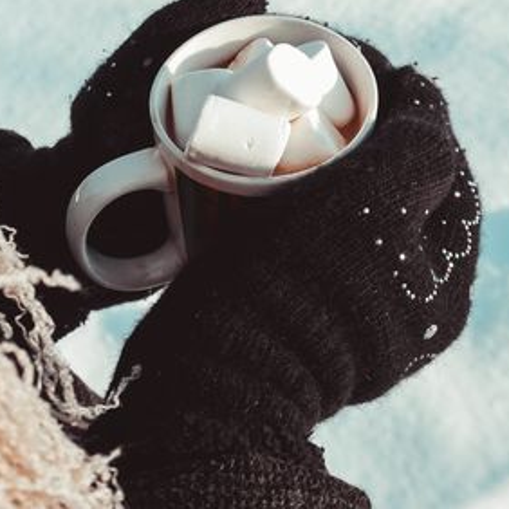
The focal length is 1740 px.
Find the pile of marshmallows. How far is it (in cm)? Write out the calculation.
Position in the image: (264, 109)
Edge pixels: (172, 127), (351, 96)
Apparent span = √((351 - 172)² + (127 - 96)²) = 182 px
Actual span ≈ 6.3 cm
Depth = focal length × actual span / apparent span = 1740 × 6.3 / 182 = 60.2 cm
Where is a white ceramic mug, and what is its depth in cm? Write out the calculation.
Position in the image: (192, 177)
Edge pixels: (83, 268), (329, 29)
Apparent span = √((329 - 83)² + (268 - 29)²) = 343 px
Actual span ≈ 12.6 cm
Depth = focal length × actual span / apparent span = 1740 × 12.6 / 343 = 63.9 cm
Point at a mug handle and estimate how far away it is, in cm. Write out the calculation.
Position in the image: (98, 199)
Edge pixels: (120, 157), (129, 289)
Apparent span = √((129 - 120)² + (289 - 157)²) = 132 px
Actual span ≈ 4.9 cm
Depth = focal length × actual span / apparent span = 1740 × 4.9 / 132 = 64.6 cm
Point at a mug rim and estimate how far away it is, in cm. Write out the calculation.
Position in the image: (248, 37)
Edge pixels: (156, 138), (369, 64)
Apparent span = √((369 - 156)² + (138 - 64)²) = 225 px
Actual span ≈ 7.9 cm
Depth = focal length × actual span / apparent span = 1740 × 7.9 / 225 = 61.1 cm
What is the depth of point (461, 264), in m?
0.691
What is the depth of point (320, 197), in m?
0.619
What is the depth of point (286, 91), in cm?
59.4
